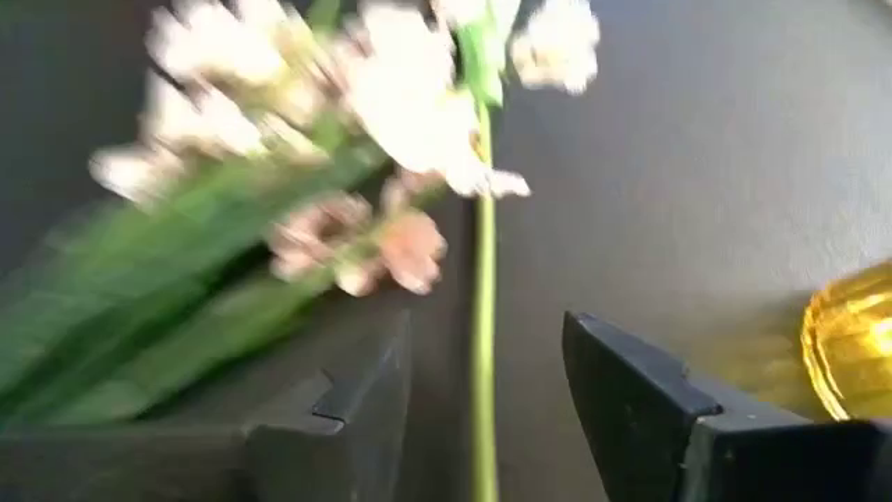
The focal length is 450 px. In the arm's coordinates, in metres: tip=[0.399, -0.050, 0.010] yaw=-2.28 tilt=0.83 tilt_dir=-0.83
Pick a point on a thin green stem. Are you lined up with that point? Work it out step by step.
Thin green stem: at (484, 321)
Where the gripper would land, going straight down: (485, 346)
Error right in the image ≈ 0.001 m
Error up in the image ≈ 0.007 m
Image right, in the arm's axes = (cos(yaw), sin(yaw)) = (cos(-2.28), sin(-2.28)) = (-0.651, -0.759)
Image up, in the arm's axes = (-sin(yaw), cos(yaw)) = (0.759, -0.651)
Move = error right × image right + error up × image up = 0.001 × (-0.651, -0.759) + 0.007 × (0.759, -0.651) = (0.005, -0.005) m
Target = tip + move = (0.399, -0.050) + (0.005, -0.005) = (0.404, -0.055) m
Distance to move = √(0.005² + (-0.005)²) = 0.007 m
Lined up (within 0.02 m)? 0.007 < 0.02, so yes
